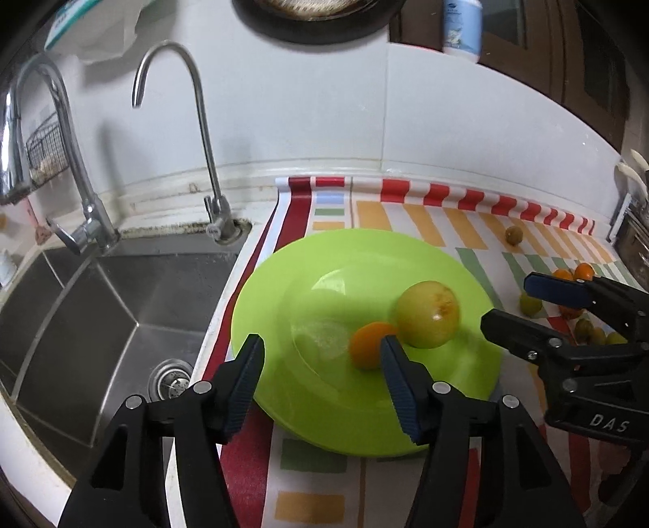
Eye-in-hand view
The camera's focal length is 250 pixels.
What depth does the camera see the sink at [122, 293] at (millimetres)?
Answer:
About 381 mm.
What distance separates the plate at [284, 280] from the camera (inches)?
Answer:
About 8.8 in.
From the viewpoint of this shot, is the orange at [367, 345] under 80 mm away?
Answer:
No.
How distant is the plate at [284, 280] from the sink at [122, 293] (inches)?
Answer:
About 15.7 in.
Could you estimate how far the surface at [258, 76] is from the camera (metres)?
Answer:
About 0.255 m.
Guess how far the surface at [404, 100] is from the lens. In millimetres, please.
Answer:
About 271 mm.
